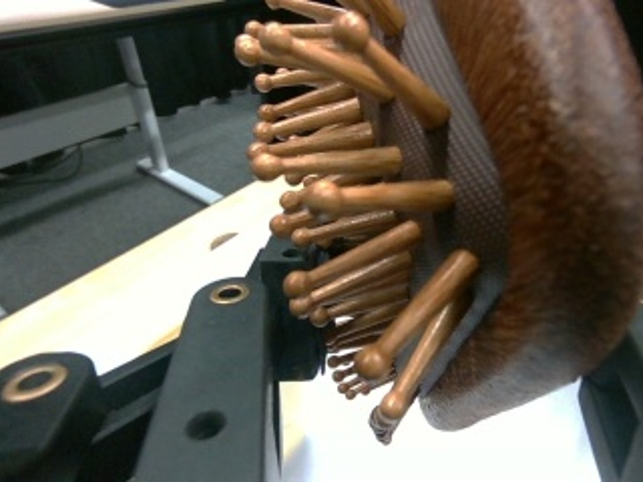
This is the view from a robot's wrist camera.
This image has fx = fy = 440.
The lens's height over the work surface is 12.7 inches.
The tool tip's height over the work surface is 10.1 inches.
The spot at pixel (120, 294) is 0.0 inches above the work surface.
